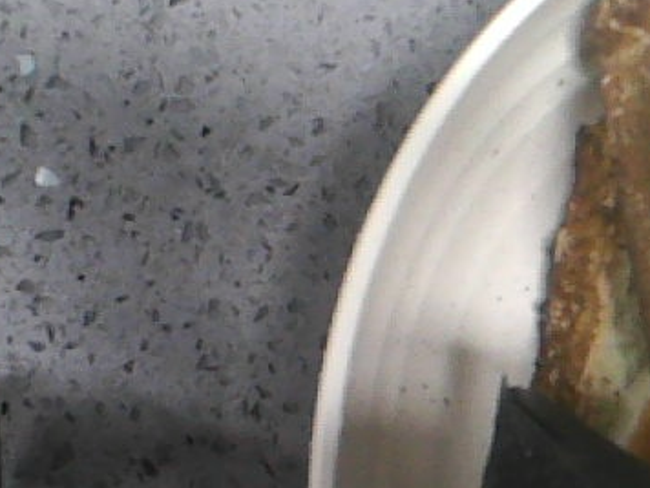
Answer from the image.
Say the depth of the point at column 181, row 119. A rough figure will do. It's about 139 millimeters away.
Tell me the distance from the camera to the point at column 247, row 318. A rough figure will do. Roughly 139 millimeters from the viewpoint.
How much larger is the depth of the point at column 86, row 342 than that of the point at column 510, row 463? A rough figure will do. Around 24 millimeters deeper.
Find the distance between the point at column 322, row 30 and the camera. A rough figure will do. Roughly 147 millimeters from the viewpoint.
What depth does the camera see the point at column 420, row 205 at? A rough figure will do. 132 millimeters or so.
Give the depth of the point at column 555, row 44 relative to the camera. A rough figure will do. Roughly 144 millimeters from the viewpoint.
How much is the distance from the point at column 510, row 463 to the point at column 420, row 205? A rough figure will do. They're about 41 millimeters apart.
